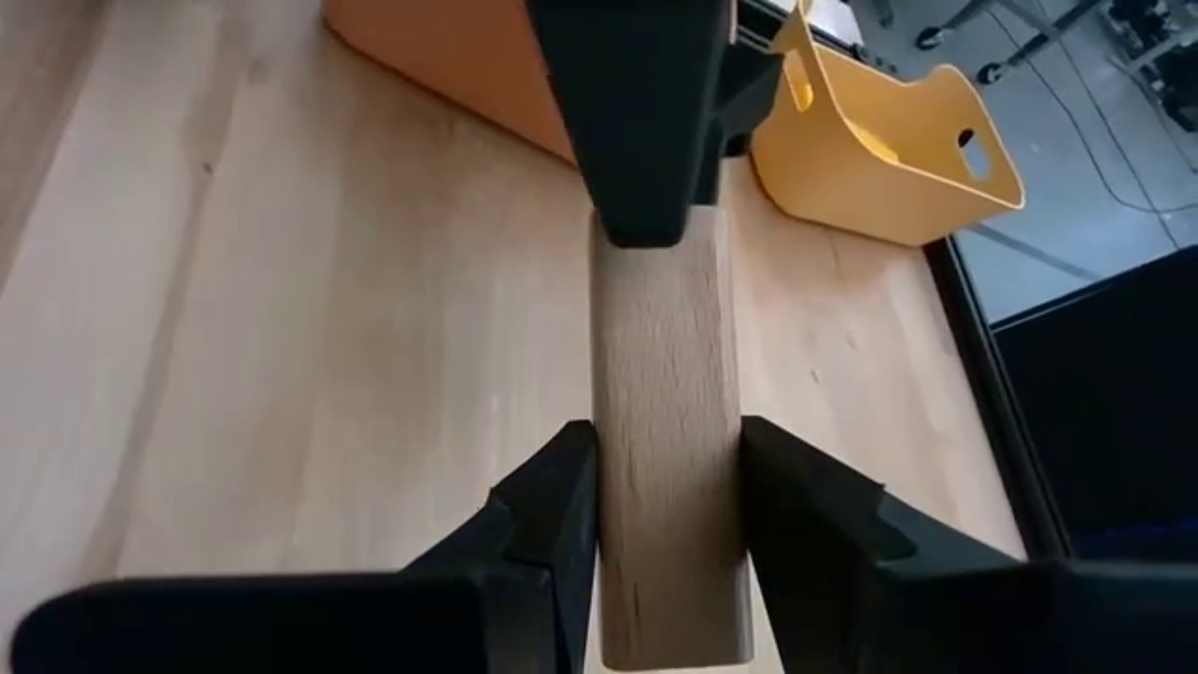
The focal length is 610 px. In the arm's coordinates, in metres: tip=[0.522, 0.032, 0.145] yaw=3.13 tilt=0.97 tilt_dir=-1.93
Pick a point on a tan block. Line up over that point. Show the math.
Tan block: pixel (667, 392)
Going straight down, the gripper lands at: (661, 442)
Offset right in the picture ≈ -0.007 m
Offset up in the picture ≈ 0.003 m
Picture right, in the arm's axes = (cos(yaw), sin(yaw)) = (cos(3.13), sin(3.13)) = (-1.000, 0.012)
Picture up, in the arm's axes = (-sin(yaw), cos(yaw)) = (-0.012, -1.000)
Move = offset right * picture right + offset up * picture up = -0.007 * (-1.000, 0.012) + 0.003 * (-0.012, -1.000) = (0.007, -0.003) m
Goal = tip + move = (0.522, 0.032) + (0.007, -0.003) = (0.529, 0.029) m
Length of the move = sqrt(0.007^2 + (-0.003)^2) = 0.008 m
Lined up before moving (within 0.02 m)? 0.008 < 0.02, so yes
